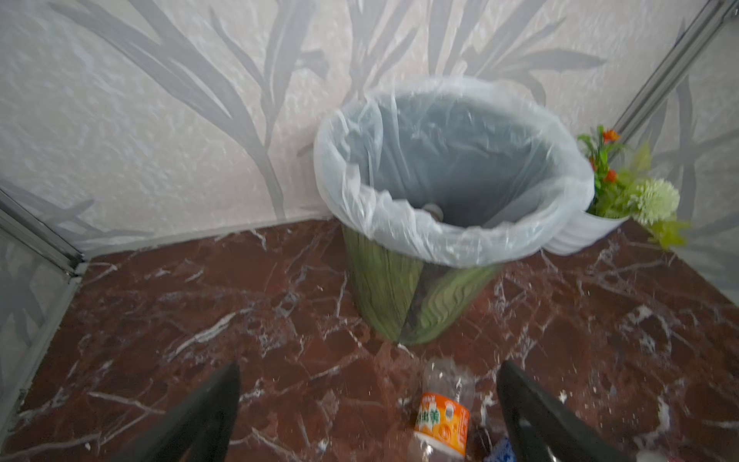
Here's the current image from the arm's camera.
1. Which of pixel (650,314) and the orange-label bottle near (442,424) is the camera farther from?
pixel (650,314)
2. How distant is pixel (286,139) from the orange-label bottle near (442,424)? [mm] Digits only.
444
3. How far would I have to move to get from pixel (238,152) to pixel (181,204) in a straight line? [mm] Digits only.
157
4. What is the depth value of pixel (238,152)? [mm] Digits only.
445
